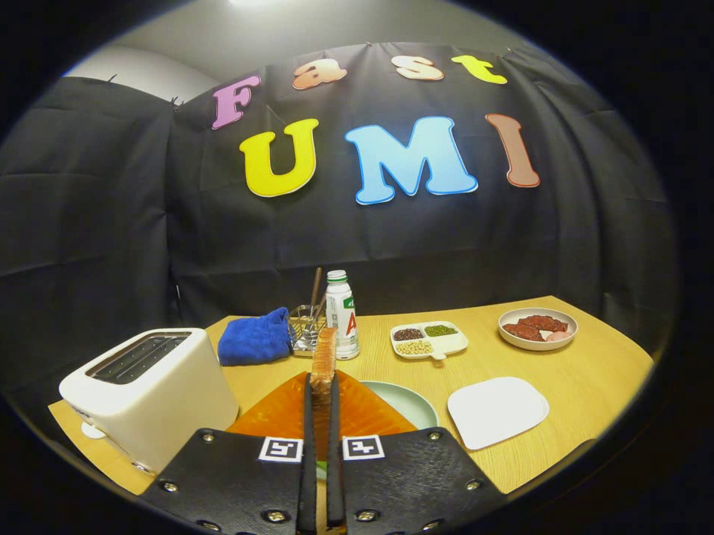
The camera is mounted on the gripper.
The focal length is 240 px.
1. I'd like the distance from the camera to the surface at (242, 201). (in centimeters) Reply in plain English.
Approximately 80.3 cm.
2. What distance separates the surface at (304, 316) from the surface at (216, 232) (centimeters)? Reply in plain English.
My estimate is 58.0 cm.
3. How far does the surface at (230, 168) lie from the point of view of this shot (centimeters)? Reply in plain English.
About 80.3 cm from the camera.
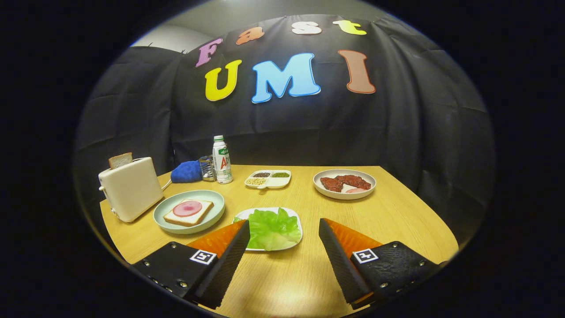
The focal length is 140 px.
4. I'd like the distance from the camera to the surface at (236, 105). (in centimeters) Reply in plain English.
Approximately 71.2 cm.
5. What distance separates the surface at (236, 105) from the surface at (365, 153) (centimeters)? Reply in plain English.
My estimate is 73.3 cm.
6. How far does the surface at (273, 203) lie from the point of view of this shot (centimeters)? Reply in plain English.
About 33.0 cm from the camera.
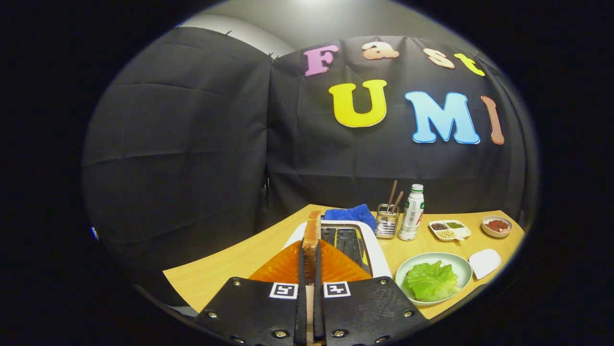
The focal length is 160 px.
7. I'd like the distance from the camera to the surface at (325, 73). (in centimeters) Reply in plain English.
Approximately 79.4 cm.
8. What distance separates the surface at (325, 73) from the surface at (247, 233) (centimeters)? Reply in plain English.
My estimate is 131.4 cm.
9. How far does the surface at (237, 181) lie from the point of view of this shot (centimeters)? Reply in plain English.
About 85.0 cm from the camera.
